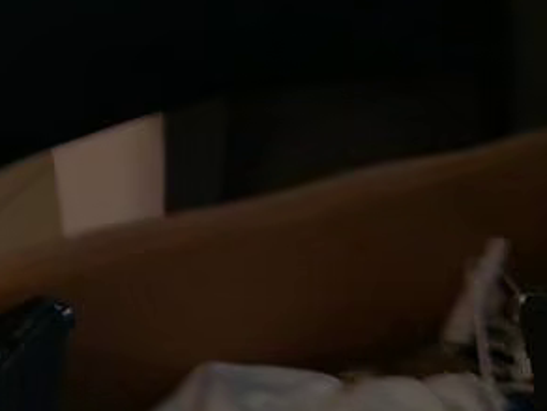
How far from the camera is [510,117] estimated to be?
0.587 m

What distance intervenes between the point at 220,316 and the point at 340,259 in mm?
77

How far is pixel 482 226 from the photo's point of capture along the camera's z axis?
0.490 meters

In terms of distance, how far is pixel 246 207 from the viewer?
405 mm

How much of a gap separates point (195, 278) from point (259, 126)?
0.446 m

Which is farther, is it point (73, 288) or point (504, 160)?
point (504, 160)

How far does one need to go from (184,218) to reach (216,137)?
17.78 inches

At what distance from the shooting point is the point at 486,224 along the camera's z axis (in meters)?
0.490

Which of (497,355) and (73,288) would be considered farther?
(497,355)

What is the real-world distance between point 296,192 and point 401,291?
120 mm

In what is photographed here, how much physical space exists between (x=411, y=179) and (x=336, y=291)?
0.082m

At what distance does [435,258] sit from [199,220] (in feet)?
0.557

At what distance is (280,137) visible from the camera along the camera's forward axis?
2.722 feet

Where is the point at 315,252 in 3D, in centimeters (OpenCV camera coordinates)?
(2.3, 2.6, 43.6)

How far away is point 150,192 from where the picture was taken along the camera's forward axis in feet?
2.548

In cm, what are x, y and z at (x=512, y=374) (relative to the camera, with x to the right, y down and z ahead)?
(14.0, 9.9, 45.6)

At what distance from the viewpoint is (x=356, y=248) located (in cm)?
45.0

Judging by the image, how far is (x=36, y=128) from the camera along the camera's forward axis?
439 mm

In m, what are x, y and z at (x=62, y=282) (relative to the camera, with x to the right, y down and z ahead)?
(-0.102, 0.037, 0.368)

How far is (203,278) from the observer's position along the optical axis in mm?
410
